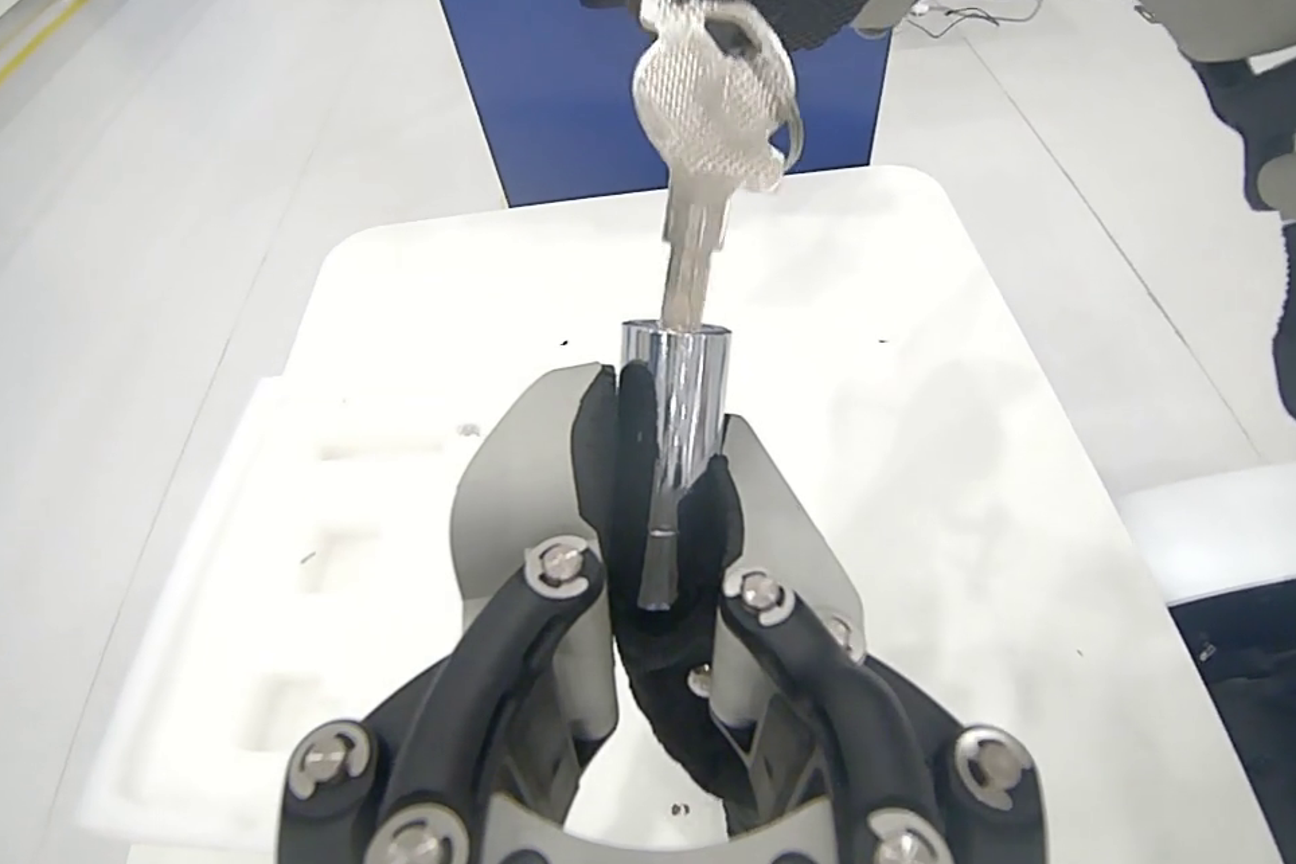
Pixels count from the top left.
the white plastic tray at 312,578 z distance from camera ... 39.1 centimetres
